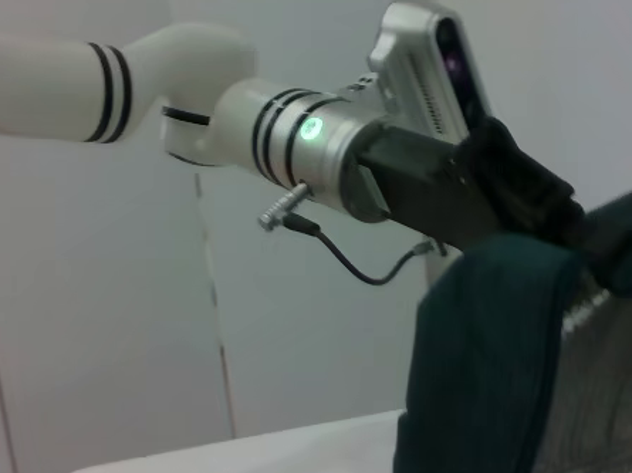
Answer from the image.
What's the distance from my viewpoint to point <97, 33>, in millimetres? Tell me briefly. The depth is 1489 mm.
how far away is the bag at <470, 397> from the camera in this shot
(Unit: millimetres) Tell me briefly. Looks like 289 mm.
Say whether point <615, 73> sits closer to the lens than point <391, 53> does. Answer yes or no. no
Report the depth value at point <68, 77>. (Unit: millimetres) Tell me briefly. Roughly 486 mm.
